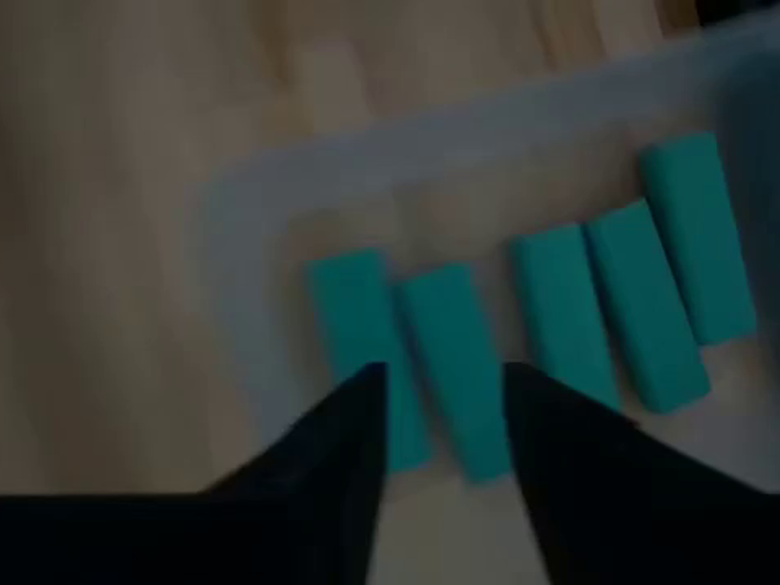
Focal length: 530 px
(1) A list of the two items meant to run from right to left was accidentally written left to right. Which item heads that mistaken list, the lime green block @ (631,265) or the cyan block @ (350,290)?
Solution: the cyan block
(2) If the cyan block @ (350,290) were moved slightly rightward in the frame, would it get farther from the lime green block @ (631,265) in the image?
Solution: no
